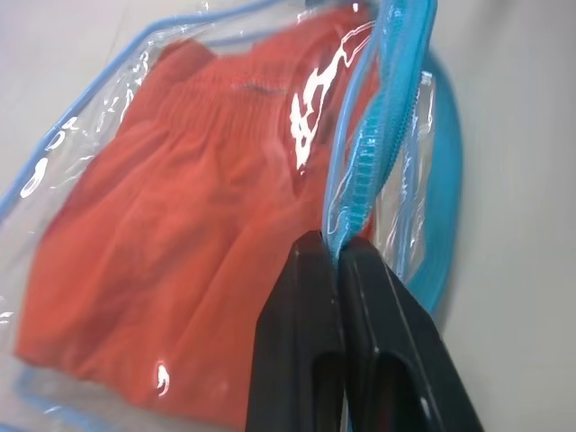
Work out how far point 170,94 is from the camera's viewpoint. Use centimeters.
Close to 19.3 cm.
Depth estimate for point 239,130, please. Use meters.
I'd estimate 0.174 m.
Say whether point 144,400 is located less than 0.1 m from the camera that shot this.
No.
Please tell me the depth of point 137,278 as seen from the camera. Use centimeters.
Roughly 15.1 cm from the viewpoint.
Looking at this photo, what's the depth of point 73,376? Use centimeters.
I'd estimate 14.9 cm.
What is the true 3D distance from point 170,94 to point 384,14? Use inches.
Just about 5.0 in.
